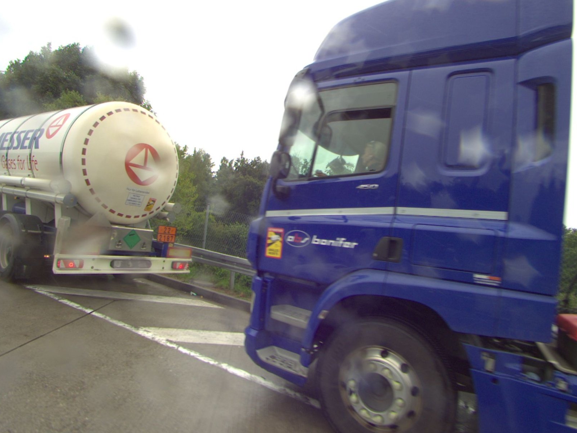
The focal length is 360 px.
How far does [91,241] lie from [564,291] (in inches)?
215

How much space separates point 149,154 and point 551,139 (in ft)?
18.1

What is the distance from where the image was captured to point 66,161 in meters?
5.38

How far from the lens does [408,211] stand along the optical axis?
2.50 m

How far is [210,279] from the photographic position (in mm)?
8435

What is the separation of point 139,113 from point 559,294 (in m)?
6.07

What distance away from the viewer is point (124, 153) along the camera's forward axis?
5688 mm

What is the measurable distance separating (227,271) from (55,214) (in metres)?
3.96

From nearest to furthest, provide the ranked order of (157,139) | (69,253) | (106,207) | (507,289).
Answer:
(507,289), (69,253), (106,207), (157,139)

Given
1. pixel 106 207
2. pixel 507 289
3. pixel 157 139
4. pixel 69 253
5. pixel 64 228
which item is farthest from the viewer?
pixel 157 139

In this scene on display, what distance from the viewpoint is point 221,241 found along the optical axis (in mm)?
42185

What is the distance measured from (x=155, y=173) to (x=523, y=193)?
17.9 ft

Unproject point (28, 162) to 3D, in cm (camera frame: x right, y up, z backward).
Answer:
(-464, 92, -620)

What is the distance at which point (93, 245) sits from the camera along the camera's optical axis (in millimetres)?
5215

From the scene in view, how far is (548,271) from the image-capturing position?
213 centimetres

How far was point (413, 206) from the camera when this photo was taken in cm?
251

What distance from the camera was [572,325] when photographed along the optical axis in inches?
92.5

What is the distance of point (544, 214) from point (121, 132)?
5.66m

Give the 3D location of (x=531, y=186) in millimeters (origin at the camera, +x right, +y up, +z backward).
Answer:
(1492, 178, -2257)

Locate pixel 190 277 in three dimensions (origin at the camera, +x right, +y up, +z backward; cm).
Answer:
(-233, -139, -831)

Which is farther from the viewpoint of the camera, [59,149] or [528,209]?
[59,149]

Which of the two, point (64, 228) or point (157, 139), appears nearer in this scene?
point (64, 228)

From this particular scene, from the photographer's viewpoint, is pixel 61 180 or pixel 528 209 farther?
pixel 61 180
